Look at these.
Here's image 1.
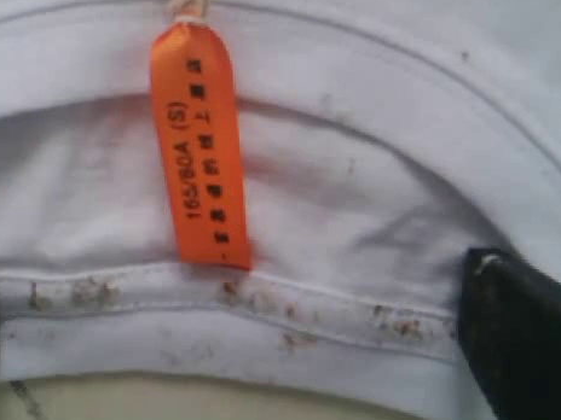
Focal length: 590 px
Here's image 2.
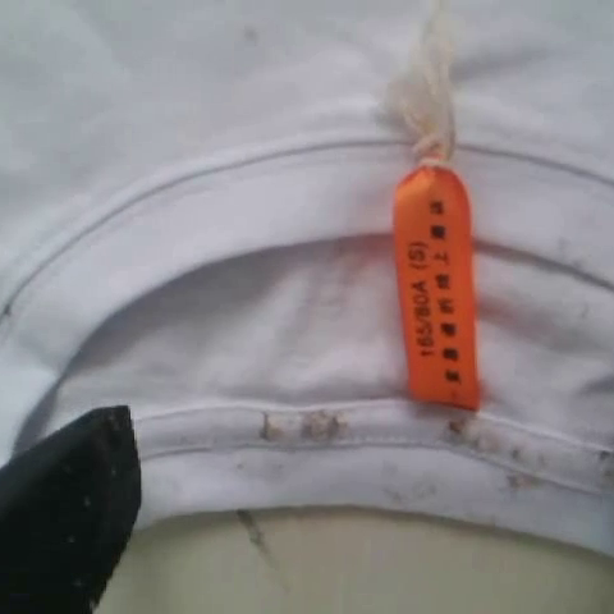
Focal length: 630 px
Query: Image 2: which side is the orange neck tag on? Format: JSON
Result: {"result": "right"}
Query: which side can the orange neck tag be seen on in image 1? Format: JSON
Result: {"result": "left"}
